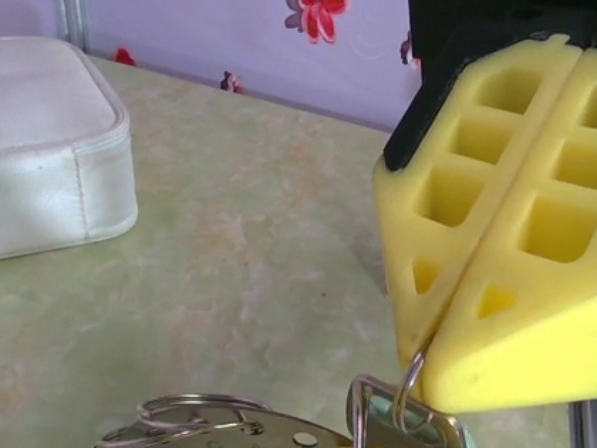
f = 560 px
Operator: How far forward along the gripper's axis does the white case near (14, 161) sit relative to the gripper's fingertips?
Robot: About 0.300 metres
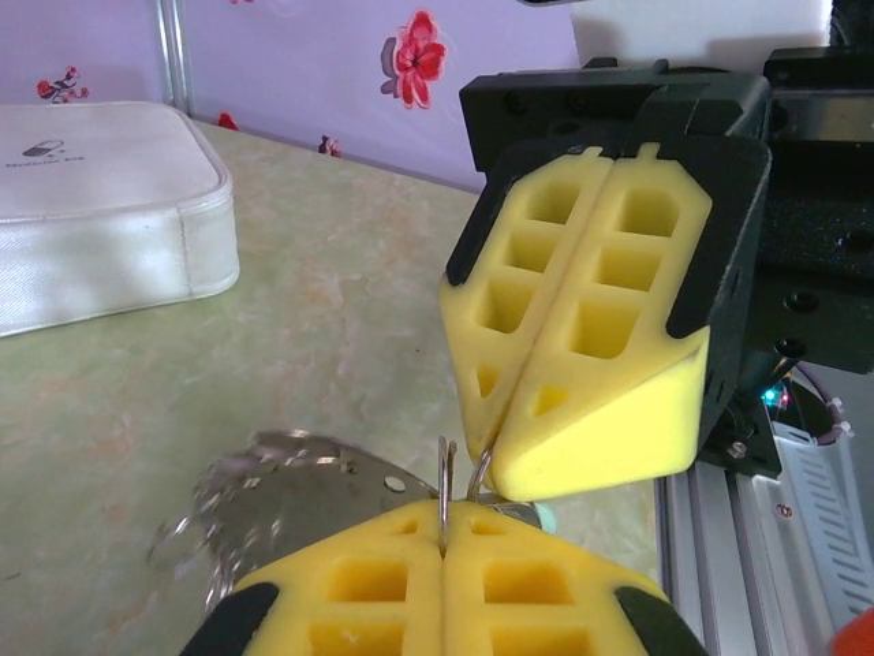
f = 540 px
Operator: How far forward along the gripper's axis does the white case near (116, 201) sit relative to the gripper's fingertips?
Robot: About 0.315 metres
